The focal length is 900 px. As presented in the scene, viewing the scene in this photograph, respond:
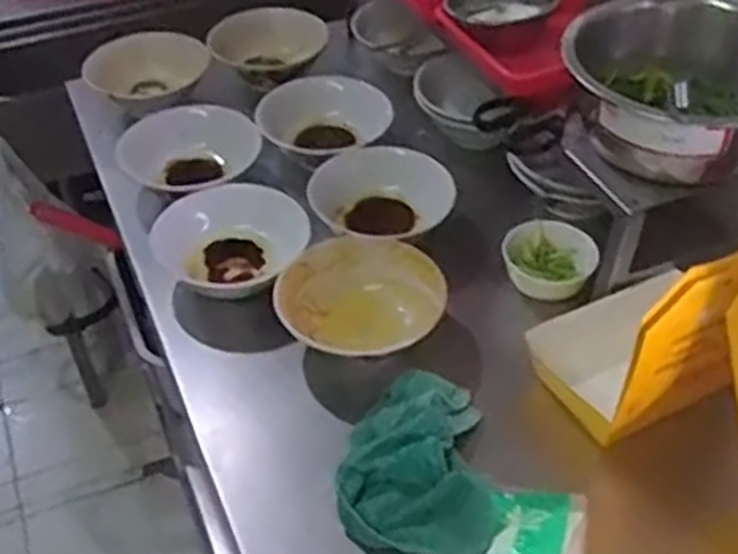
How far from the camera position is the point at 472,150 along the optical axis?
114.0cm

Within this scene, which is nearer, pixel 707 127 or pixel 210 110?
pixel 707 127

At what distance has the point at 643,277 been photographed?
2.742 feet

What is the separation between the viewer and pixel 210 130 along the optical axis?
1.038 m

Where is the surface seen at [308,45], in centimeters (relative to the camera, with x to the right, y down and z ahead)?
(-7.9, -30.3, 118.0)

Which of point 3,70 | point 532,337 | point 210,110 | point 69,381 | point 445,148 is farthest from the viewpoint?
point 69,381

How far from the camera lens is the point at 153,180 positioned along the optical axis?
102.7 centimetres

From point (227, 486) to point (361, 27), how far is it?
2.171 ft

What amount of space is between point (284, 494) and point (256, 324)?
50.2 centimetres

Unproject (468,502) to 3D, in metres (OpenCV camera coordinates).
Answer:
(0.073, 0.164, 0.656)

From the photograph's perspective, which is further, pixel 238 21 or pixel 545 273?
pixel 238 21

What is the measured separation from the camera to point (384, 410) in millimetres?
754

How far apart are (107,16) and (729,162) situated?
0.981 metres

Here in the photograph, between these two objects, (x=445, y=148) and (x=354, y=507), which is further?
(x=445, y=148)

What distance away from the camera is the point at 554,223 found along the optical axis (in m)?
0.911

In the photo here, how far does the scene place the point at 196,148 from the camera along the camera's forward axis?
1.035 m

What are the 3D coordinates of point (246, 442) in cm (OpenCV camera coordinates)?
(-17.0, 22.9, 124.8)

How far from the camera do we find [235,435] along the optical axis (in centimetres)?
124.0

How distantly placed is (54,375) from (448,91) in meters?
1.210

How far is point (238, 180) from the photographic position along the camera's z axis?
0.961 meters

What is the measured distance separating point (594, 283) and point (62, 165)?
0.848 m

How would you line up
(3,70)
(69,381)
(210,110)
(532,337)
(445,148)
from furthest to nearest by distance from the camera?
(69,381) > (3,70) > (445,148) > (210,110) > (532,337)

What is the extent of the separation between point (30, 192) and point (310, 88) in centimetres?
53.8
